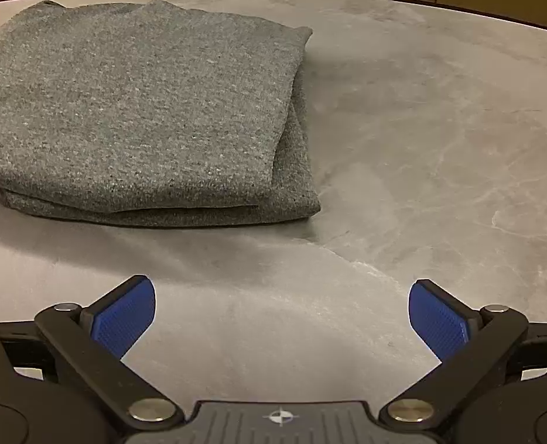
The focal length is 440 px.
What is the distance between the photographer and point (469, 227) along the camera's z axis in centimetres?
21.9

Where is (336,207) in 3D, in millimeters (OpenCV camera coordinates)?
(33, -7, 226)

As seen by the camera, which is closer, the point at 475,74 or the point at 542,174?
the point at 542,174

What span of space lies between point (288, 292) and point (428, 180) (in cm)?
11.7

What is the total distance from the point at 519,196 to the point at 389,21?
0.881ft

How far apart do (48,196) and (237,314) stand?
0.11m

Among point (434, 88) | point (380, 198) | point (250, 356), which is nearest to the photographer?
point (250, 356)

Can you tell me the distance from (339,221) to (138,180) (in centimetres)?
10.0

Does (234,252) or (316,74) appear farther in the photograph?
(316,74)

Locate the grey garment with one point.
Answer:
(122,116)

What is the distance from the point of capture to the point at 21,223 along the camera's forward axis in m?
0.21

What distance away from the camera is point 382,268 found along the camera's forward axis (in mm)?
198

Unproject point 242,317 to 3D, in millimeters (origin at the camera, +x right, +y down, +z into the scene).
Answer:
(-13, 39, 178)

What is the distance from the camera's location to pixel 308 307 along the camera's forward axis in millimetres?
182

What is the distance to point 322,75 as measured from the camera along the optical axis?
33.4cm

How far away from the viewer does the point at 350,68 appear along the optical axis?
0.34 metres

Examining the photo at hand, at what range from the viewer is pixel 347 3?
452 mm

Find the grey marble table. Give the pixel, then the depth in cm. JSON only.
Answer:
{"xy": [491, 151], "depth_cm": 27.1}

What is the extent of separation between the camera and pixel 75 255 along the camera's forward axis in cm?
19.7
